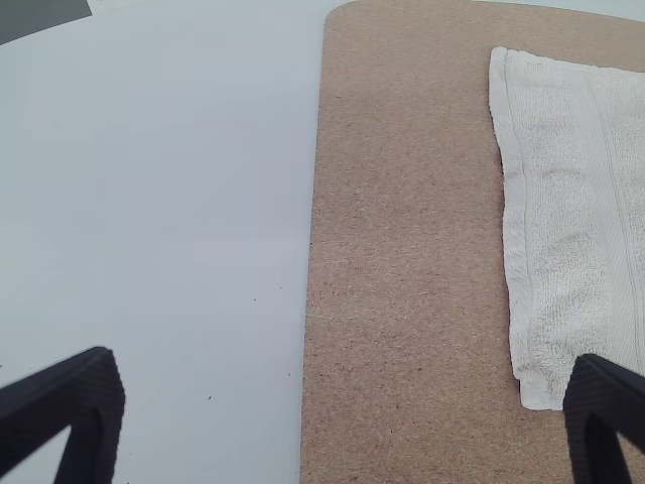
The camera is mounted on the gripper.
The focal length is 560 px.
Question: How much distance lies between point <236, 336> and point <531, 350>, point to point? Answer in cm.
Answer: around 16.0 cm

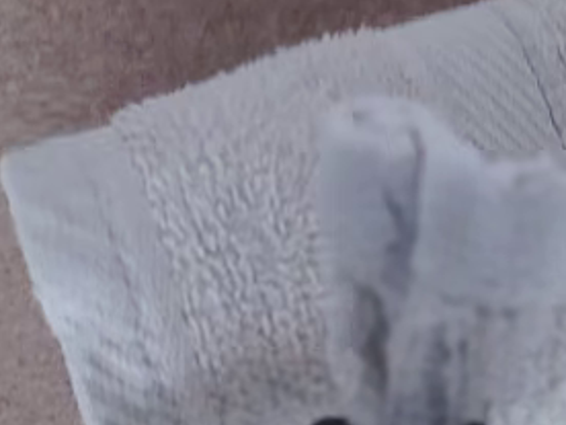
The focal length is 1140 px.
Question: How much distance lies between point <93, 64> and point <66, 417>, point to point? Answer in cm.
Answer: around 6.4 cm

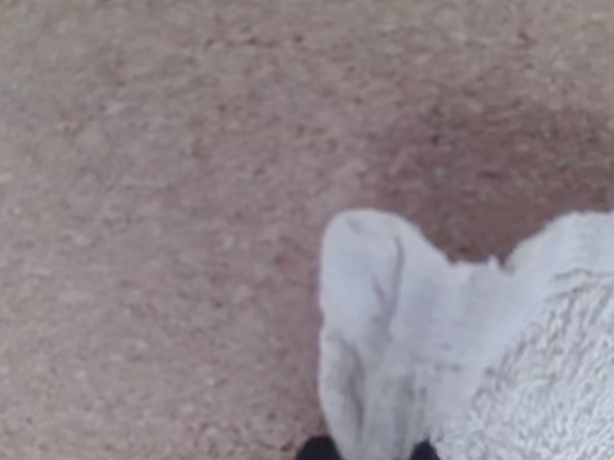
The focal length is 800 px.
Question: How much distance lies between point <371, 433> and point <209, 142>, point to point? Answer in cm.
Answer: around 4.8 cm

